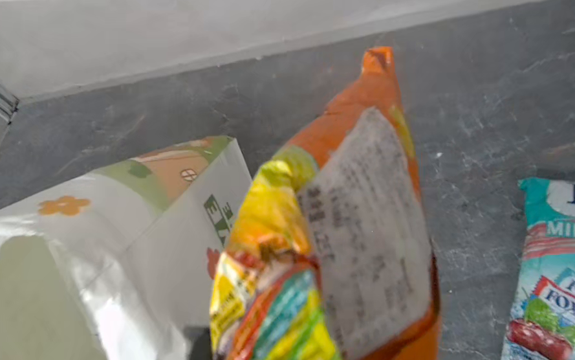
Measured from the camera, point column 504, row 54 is 455 mm away.
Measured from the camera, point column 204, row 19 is 576 mm away.
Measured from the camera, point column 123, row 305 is 208 mm away.
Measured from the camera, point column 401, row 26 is 516 mm away.
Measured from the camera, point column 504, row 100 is 436 mm away.
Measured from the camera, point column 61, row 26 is 617 mm away.
